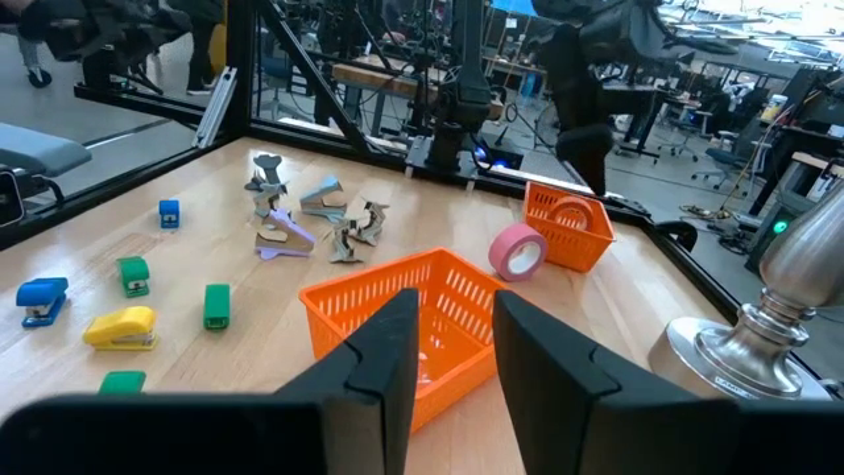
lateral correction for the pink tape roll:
right
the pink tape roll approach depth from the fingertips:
0.32 meters
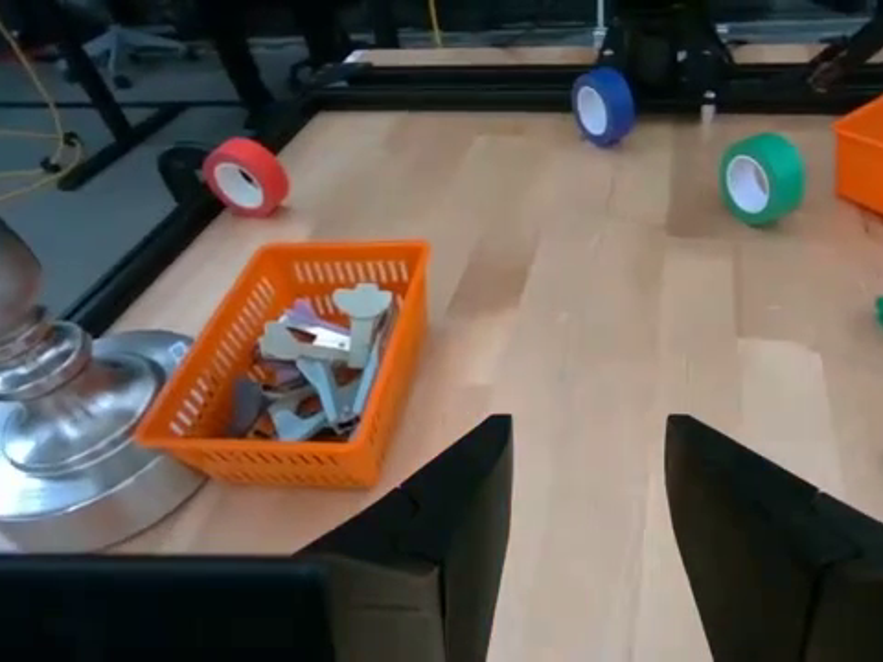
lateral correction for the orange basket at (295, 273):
left
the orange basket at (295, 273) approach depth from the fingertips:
0.28 meters
